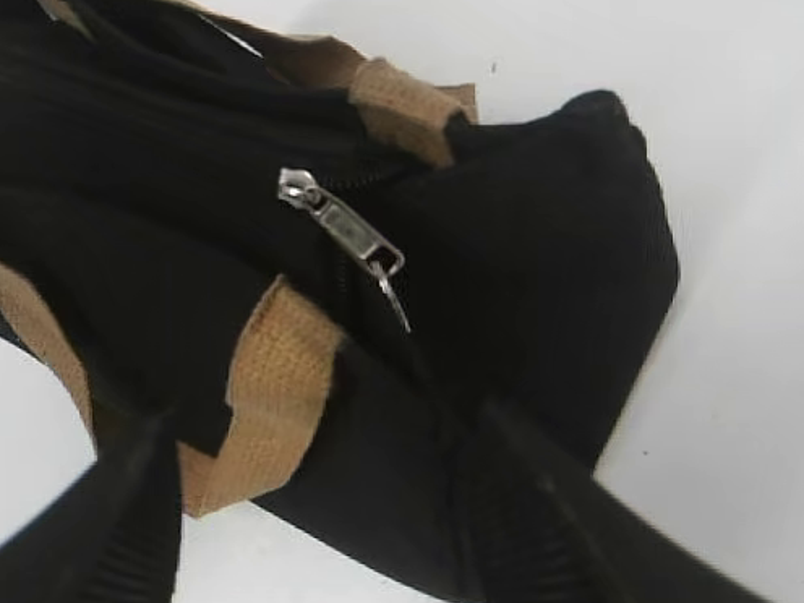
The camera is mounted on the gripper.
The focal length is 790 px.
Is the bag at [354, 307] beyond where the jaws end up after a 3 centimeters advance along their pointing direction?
yes
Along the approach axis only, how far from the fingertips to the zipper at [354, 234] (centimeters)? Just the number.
7.8
